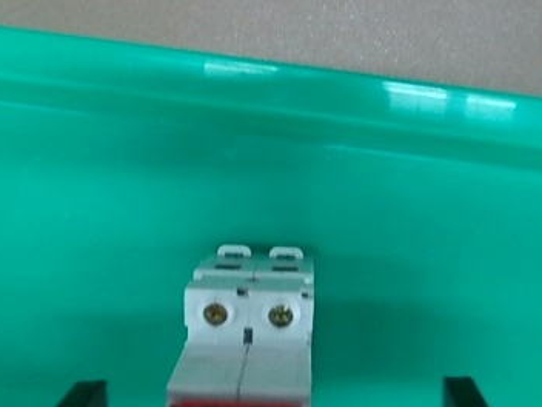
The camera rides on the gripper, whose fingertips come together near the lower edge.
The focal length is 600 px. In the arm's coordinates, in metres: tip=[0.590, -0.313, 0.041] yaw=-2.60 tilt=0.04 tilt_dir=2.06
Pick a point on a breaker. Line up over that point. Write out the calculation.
Breaker: at (242, 396)
Going straight down, the gripper lands at: (275, 392)
Error right in the picture ≈ -0.006 m
Error up in the picture ≈ 0.009 m
Picture right, in the arm's axes = (cos(yaw), sin(yaw)) = (cos(-2.60), sin(-2.60)) = (-0.857, -0.516)
Picture up, in the arm's axes = (-sin(yaw), cos(yaw)) = (0.516, -0.857)
Move = error right * picture right + error up * picture up = -0.006 * (-0.857, -0.516) + 0.009 * (0.516, -0.857) = (0.010, -0.005) m
Goal = tip + move = (0.590, -0.313) + (0.010, -0.005) = (0.600, -0.318) m
Length of the move = sqrt(0.010^2 + (-0.005)^2) = 0.011 m
Lined up before the move (within 0.02 m)? 0.011 < 0.02, so yes
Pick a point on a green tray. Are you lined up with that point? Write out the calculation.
Green tray: at (511, 250)
Going straight down, the gripper lands at: (275, 392)
Error right in the picture ≈ 0.079 m
Error up in the picture ≈ 0.026 m
Picture right, in the arm's axes = (cos(yaw), sin(yaw)) = (cos(-2.60), sin(-2.60)) = (-0.857, -0.516)
Picture up, in the arm's axes = (-sin(yaw), cos(yaw)) = (0.516, -0.857)
Move = error right * picture right + error up * picture up = 0.079 * (-0.857, -0.516) + 0.026 * (0.516, -0.857) = (-0.054, -0.063) m
Goal = tip + move = (0.590, -0.313) + (-0.054, -0.063) = (0.536, -0.376) m
Length of the move = sqrt((-0.054)^2 + (-0.063)^2) = 0.083 m
Lined up (within 0.02 m)? 0.083 >= 0.02, so no
